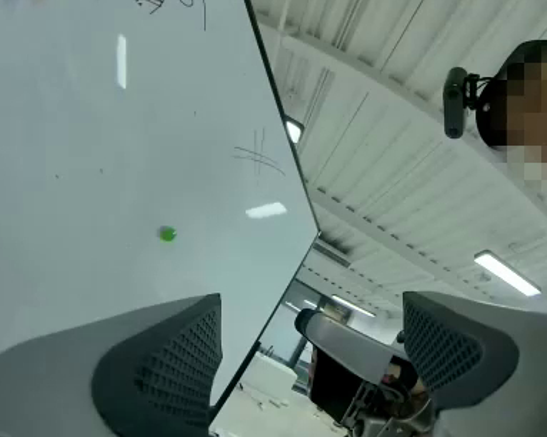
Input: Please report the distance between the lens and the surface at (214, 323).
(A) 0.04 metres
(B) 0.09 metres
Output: B
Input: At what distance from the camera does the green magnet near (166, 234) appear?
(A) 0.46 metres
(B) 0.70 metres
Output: A
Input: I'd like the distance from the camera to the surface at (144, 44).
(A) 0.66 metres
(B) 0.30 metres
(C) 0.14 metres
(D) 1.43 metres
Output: B
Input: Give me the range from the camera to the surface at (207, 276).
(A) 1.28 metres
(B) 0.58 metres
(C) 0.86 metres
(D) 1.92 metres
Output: B
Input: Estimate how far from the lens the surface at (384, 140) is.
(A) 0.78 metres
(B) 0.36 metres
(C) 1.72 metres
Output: C
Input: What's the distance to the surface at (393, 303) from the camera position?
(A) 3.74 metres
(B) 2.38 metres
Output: A
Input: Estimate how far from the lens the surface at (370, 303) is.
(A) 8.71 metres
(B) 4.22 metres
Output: B
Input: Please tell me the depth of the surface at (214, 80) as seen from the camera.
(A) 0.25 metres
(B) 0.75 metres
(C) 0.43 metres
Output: C
